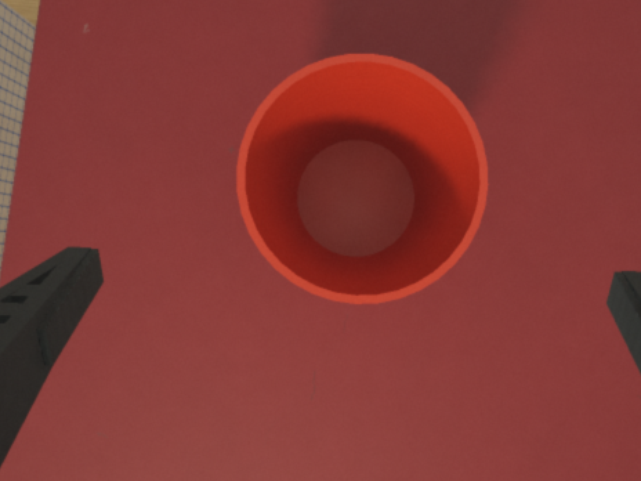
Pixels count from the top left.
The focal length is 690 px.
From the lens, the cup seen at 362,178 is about 13.4in away.
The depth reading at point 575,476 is 13.4in.
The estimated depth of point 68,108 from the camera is 13.8in.
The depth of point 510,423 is 13.4in.
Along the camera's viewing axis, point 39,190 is 13.7in out.
